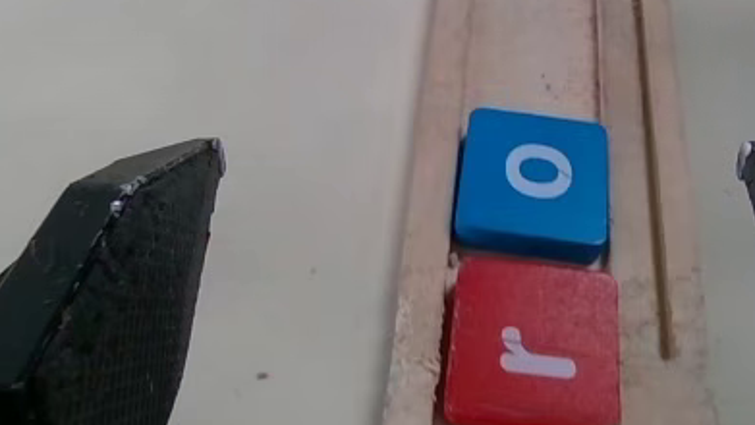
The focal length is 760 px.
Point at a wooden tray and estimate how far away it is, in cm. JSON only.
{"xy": [533, 4], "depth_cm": 20.3}
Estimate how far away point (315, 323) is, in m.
0.151
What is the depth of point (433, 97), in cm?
18.0
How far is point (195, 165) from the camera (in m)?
0.094
